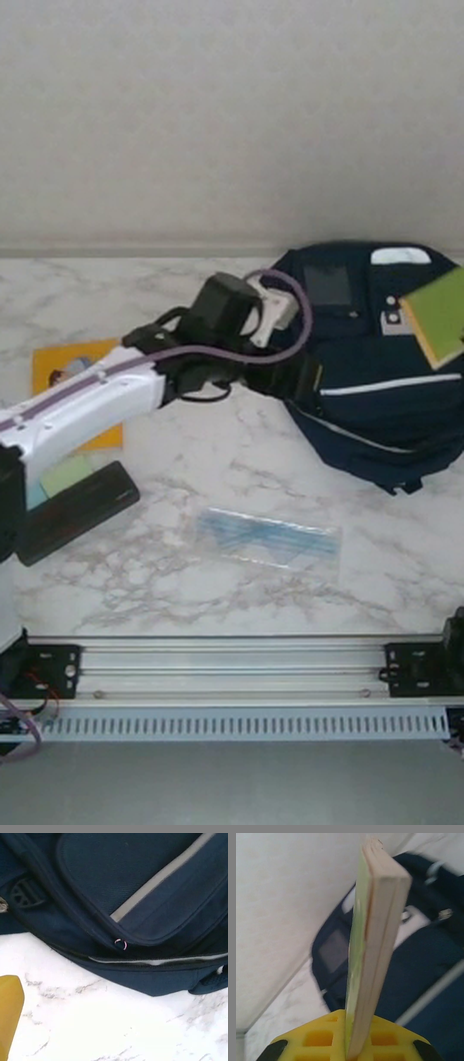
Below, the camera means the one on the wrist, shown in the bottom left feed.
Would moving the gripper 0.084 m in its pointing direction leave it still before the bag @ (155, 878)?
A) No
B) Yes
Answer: B
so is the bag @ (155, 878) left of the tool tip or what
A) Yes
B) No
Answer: B
